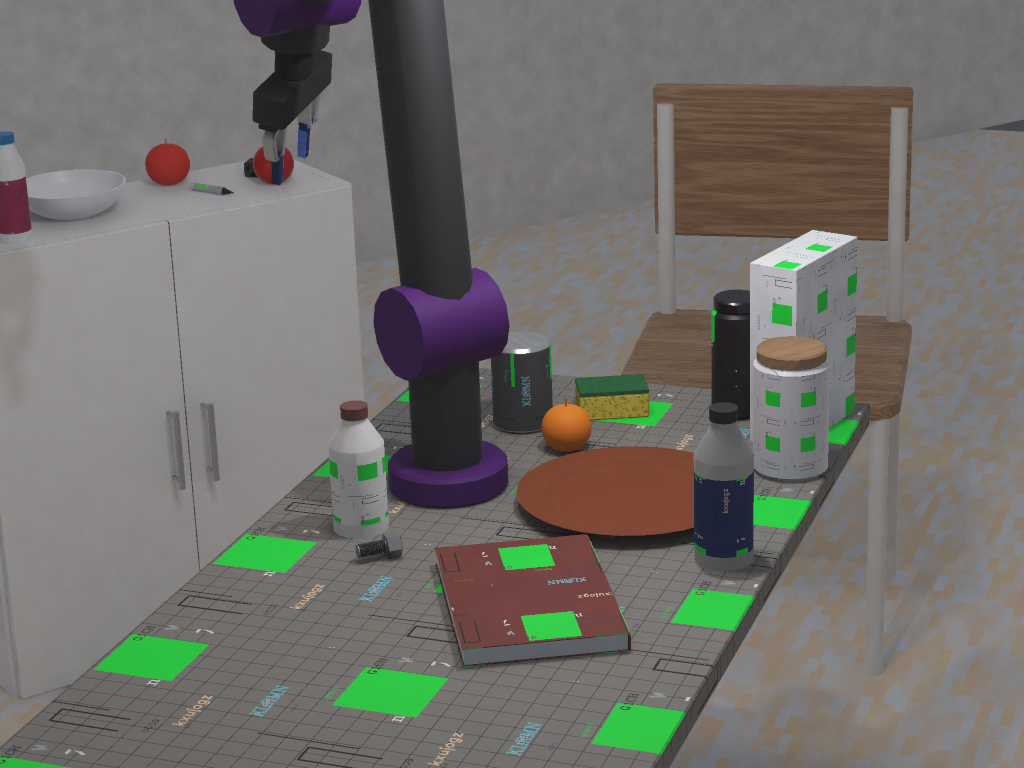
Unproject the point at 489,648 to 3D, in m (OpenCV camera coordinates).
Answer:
(-0.022, 0.256, 2.208)

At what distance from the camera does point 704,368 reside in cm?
359.6

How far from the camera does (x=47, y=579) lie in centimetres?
357.2

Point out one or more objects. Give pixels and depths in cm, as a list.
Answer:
- jar [791,408]: 257.5 cm
- book [530,600]: 229.8 cm

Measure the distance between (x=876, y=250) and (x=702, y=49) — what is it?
32.98 inches

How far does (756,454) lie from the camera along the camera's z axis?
2.625 m

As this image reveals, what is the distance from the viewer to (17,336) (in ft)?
11.257

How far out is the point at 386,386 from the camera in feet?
16.086

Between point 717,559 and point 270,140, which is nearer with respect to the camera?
point 717,559

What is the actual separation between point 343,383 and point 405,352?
1251 millimetres

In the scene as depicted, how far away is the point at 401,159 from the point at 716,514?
1.700 ft

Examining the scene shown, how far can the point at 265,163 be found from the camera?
3665 millimetres

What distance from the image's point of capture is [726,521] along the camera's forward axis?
2374mm

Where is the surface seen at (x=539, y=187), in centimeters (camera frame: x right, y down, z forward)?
(7.2, -51.8, 600.5)

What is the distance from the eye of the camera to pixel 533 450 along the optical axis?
107.49 inches

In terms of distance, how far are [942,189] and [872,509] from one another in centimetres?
288.6

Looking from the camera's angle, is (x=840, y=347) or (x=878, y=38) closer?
(x=840, y=347)
